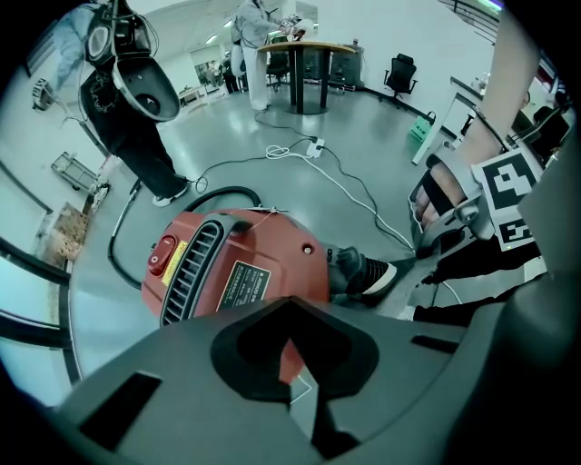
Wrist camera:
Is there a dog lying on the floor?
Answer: No, there is no dog in view.
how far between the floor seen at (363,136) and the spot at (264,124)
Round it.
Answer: 0.94 m.
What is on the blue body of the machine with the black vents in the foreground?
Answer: The machine's body is red, not blue, and it has a black label with pale writing on it.
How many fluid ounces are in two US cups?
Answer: Two US cups hold 16 US fluid ounces.
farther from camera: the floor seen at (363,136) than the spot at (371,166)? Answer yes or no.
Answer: Yes.
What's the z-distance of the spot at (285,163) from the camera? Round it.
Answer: 0.84 m.
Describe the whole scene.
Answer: A wide fisheye view shows a bright indoor room with a smooth grey-green floor and white walls. A red machine with a black vented panel and a black hose sits close to the camera, with cables running across the floor behind it. People stand around the room, and a tall table and an office chair are in the background.
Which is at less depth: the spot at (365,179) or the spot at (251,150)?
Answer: The spot at (365,179).
